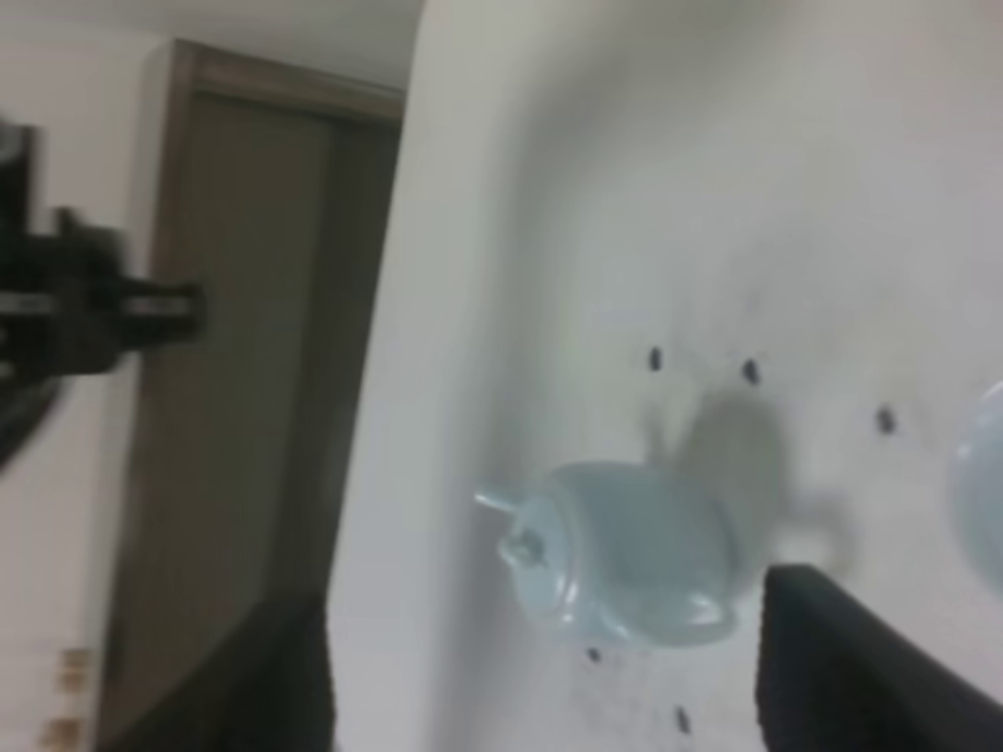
Q1. Is the width of the teapot above 57 millimetres?
A1. Yes

